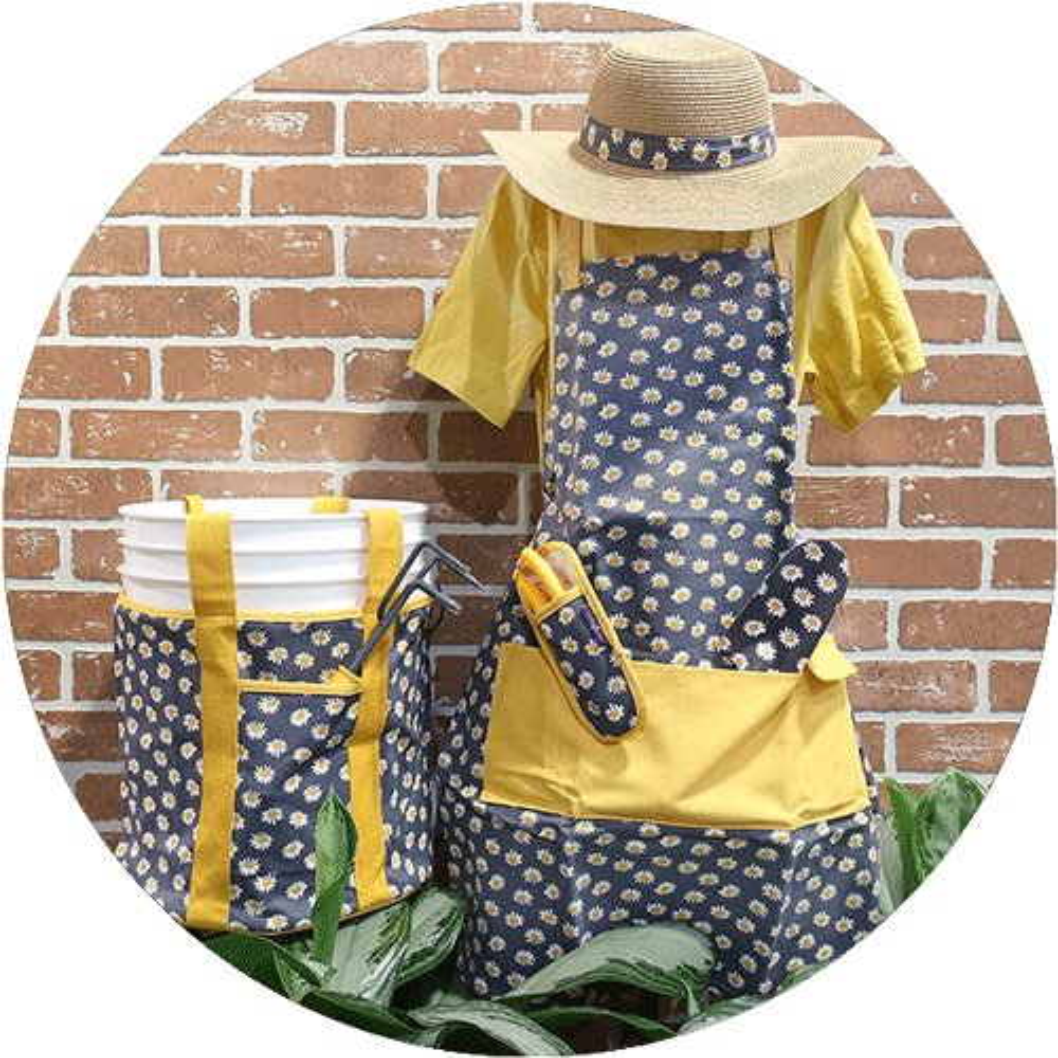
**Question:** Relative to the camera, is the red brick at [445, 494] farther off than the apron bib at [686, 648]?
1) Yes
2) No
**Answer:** 1

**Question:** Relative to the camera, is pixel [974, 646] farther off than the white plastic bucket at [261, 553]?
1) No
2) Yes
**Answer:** 2

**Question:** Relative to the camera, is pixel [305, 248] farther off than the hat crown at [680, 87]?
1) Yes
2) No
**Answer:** 1

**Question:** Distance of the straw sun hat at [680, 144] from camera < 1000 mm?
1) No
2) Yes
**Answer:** 1

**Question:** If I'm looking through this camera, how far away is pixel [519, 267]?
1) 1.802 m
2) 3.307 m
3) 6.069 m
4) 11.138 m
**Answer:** 1

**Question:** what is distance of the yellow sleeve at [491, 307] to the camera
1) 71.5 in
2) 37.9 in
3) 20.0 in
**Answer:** 1

